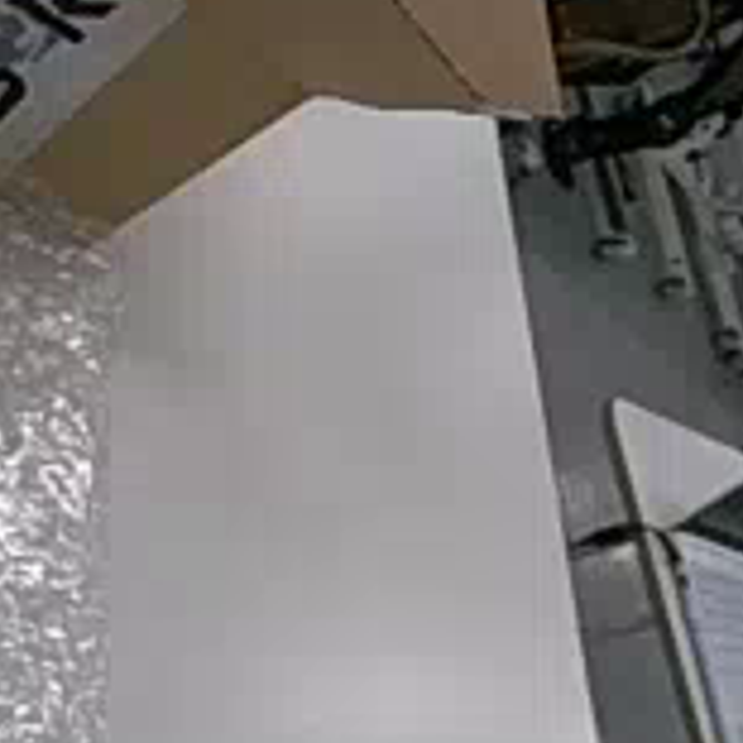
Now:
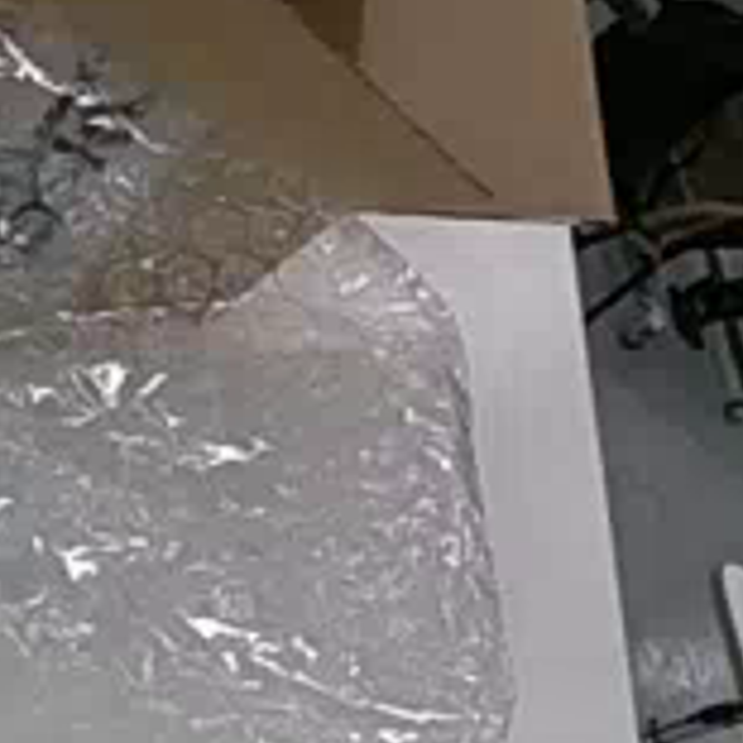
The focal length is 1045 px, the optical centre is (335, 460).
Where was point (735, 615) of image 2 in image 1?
[625, 447]
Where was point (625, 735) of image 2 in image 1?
[555, 558]
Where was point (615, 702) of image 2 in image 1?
[546, 529]
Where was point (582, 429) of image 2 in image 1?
[507, 280]
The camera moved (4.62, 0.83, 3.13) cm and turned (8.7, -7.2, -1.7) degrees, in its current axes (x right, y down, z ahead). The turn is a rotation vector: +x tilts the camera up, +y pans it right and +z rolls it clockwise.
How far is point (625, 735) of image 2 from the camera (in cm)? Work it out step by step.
Same point in image 1: (555, 558)
Lens distortion: small
Without the rotation = (555, 558) rotated by (-8.7, 7.2, 1.7) degrees = (699, 737)
Parallax in x = 699 - 625 = 74 px
Pixels from centre = 699 - 335 = 364 px
Depth = (focal length * move right - pixels from centre * move ahead) / parallax = (1045 * 4.62 - 364 * 3.13) / 74 = (4827.9 - 1139.32) / 74 = 3688.58 / 74 = 49.8 cm
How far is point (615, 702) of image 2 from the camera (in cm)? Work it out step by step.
Same point in image 1: (546, 529)
Lens distortion: small
Without the rotation = (546, 529) rotated by (-8.7, 7.2, 1.7) degrees = (689, 705)
Parallax in x = 689 - 615 = 74 px
Pixels from centre = 689 - 335 = 354 px
Depth = (focal length * move right - pixels from centre * move ahead) / parallax = (1045 * 4.62 - 354 * 3.13) / 74 = (4827.9 - 1108.02) / 74 = 3719.88 / 74 = 50.3 cm
